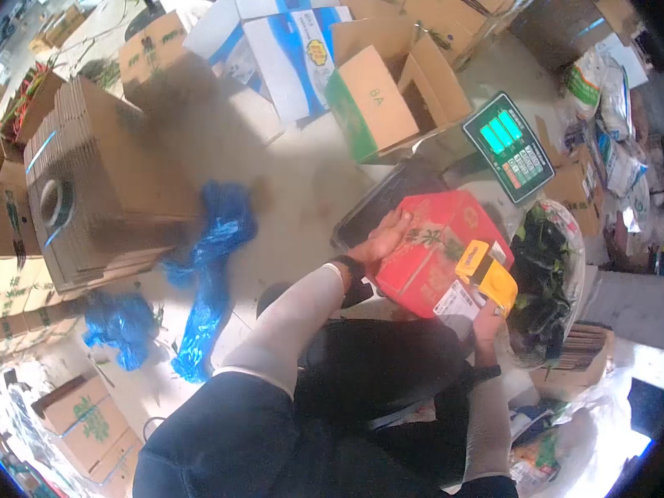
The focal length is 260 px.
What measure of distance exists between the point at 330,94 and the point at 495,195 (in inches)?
27.18

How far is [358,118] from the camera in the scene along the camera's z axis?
0.578 metres

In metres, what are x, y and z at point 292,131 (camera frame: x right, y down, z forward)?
(-0.120, -0.363, 0.726)

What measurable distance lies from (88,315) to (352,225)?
38.52 inches

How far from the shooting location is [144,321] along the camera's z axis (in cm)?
65.5

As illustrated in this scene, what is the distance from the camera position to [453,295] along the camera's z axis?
0.442 m

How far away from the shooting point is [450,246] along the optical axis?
0.418 m

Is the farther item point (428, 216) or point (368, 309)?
point (368, 309)

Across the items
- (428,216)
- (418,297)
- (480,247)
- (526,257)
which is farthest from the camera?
(526,257)

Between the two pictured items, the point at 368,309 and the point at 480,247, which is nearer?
the point at 480,247

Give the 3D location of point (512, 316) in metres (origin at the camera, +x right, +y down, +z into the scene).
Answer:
(0.533, 0.204, 0.594)

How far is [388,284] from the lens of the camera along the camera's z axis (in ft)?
1.547

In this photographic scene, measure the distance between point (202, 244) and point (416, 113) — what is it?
757 mm

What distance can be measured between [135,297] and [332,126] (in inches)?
33.45

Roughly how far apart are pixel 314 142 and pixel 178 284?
602mm

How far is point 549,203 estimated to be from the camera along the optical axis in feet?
2.051

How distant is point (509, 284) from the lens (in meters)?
0.369

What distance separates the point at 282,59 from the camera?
0.570 m

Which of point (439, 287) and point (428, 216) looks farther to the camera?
point (428, 216)

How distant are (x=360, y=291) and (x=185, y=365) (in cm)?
63.9

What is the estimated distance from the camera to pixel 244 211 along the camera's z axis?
679 mm

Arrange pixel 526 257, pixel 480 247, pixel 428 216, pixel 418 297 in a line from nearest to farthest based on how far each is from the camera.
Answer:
1. pixel 480 247
2. pixel 418 297
3. pixel 428 216
4. pixel 526 257

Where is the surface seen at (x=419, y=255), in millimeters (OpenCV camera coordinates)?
(154, 12, 432)
